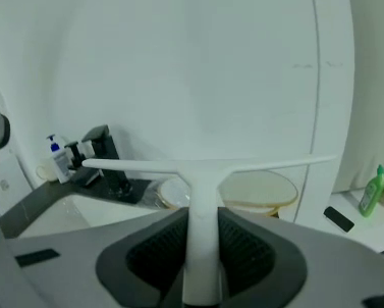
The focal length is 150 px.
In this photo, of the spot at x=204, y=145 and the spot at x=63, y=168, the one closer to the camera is the spot at x=204, y=145.
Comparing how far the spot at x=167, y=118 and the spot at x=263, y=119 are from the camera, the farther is the spot at x=167, y=118.
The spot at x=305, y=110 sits 26.1 centimetres from the camera.
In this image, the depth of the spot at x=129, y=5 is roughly 23.3 centimetres.
